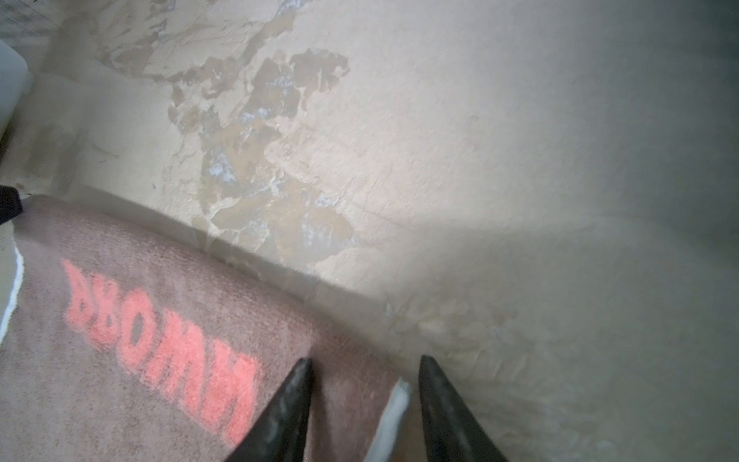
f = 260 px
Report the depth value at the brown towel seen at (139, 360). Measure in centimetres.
About 13.3 centimetres

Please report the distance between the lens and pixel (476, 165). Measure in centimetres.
About 10.8 centimetres

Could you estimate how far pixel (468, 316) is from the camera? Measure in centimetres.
About 9.8 centimetres

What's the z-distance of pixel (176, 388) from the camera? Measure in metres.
About 0.123 metres

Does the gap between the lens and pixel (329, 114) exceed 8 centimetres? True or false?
True

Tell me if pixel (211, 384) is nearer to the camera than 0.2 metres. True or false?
True

